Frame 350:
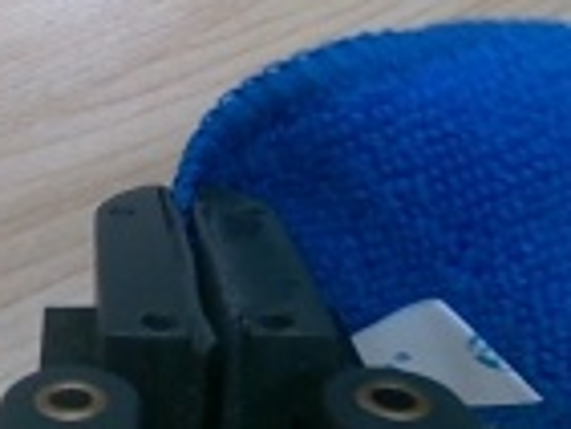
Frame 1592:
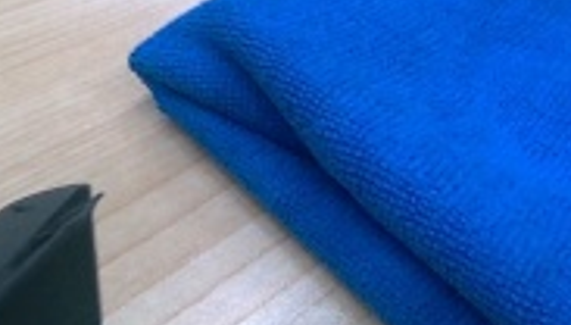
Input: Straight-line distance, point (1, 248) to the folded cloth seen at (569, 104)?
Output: Roughly 13.0 cm.
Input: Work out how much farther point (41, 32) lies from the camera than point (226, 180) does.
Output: Roughly 2.8 cm.
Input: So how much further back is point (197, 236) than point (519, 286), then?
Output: Roughly 3.8 cm.
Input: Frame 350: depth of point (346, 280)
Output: Roughly 12.3 cm.
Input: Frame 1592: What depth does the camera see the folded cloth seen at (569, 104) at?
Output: Roughly 15.8 cm.
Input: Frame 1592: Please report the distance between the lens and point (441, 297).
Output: Roughly 13.2 cm.
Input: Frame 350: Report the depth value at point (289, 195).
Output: Roughly 12.0 cm.
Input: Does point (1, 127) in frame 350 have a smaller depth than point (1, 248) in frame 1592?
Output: No.
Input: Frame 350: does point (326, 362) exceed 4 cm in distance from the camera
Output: Yes.
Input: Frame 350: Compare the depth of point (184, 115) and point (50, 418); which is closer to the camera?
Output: Point (50, 418).
